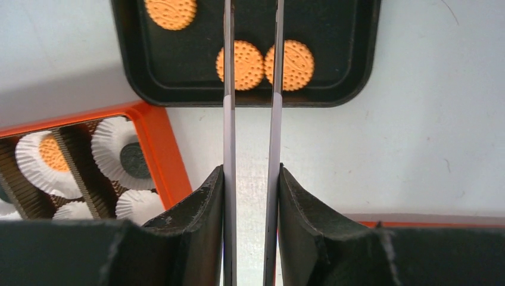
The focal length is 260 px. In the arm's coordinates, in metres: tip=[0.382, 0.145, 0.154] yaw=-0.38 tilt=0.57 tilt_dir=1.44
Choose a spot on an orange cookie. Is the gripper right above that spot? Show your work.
Orange cookie: at (299, 59)
Where the gripper would land: (272, 116)
Offset right in the picture ~ 0.026 m
Offset up in the picture ~ 0.060 m
Picture right, in the arm's axes = (cos(yaw), sin(yaw)) = (cos(-0.38), sin(-0.38)) = (0.929, -0.371)
Picture up, in the arm's axes = (-sin(yaw), cos(yaw)) = (0.371, 0.929)
Move = offset right * picture right + offset up * picture up = 0.026 * (0.929, -0.371) + 0.060 * (0.371, 0.929) = (0.046, 0.046) m
Target = tip + move = (0.382, 0.145) + (0.046, 0.046) = (0.428, 0.191) m
Length of the move = sqrt(0.046**2 + 0.046**2) = 0.065 m
Lined up (within 0.02 m)? 0.065 >= 0.02, so no
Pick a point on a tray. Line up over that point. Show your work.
Tray: at (169, 56)
Where the gripper would land: (272, 116)
Offset right in the picture ~ -0.111 m
Offset up in the picture ~ 0.061 m
Picture right, in the arm's axes = (cos(yaw), sin(yaw)) = (cos(-0.38), sin(-0.38)) = (0.929, -0.371)
Picture up, in the arm's axes = (-sin(yaw), cos(yaw)) = (0.371, 0.929)
Move = offset right * picture right + offset up * picture up = -0.111 * (0.929, -0.371) + 0.061 * (0.371, 0.929) = (-0.080, 0.098) m
Target = tip + move = (0.382, 0.145) + (-0.080, 0.098) = (0.302, 0.243) m
Length of the move = sqrt((-0.080)**2 + 0.098**2) = 0.127 m
Already lined up (within 0.02 m)? 0.127 >= 0.02, so no
